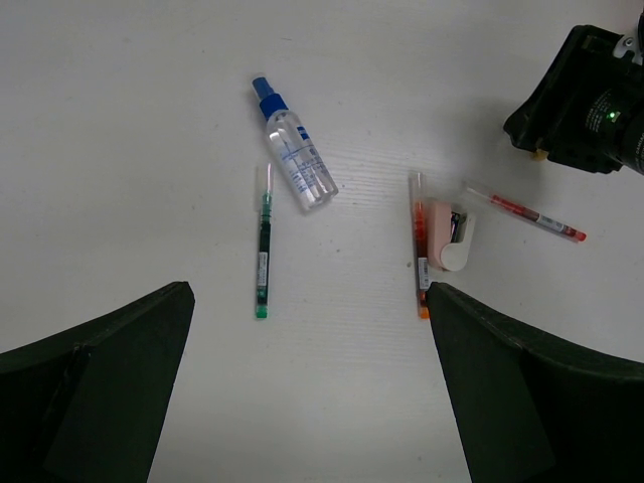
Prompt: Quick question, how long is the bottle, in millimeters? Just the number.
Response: 129

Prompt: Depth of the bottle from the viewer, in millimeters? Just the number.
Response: 347

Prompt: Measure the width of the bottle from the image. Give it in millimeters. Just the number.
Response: 35

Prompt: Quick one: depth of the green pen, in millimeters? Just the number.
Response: 362

